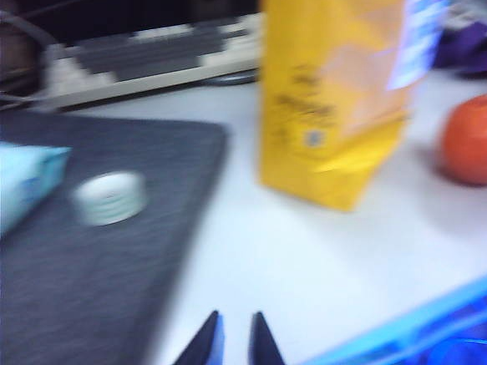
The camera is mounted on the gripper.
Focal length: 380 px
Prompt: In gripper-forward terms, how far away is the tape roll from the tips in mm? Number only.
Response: 174

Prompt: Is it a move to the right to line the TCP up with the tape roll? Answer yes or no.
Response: No.

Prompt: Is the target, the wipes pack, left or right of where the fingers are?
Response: left

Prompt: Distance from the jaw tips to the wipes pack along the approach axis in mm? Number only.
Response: 180

